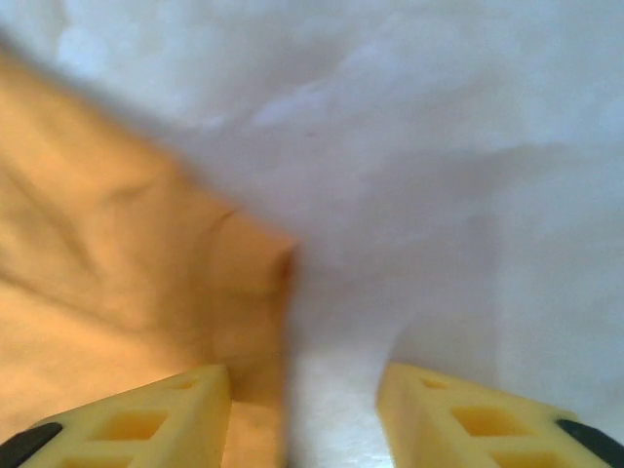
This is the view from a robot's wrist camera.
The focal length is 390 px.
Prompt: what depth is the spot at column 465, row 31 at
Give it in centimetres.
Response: 7.9 cm.

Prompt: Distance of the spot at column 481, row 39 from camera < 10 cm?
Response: Yep.

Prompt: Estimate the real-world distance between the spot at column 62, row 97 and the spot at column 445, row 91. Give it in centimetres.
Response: 10.1 cm.

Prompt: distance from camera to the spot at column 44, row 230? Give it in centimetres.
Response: 11.2 cm.

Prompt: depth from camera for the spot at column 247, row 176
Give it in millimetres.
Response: 94 mm.

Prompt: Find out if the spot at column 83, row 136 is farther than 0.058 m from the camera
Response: Yep.

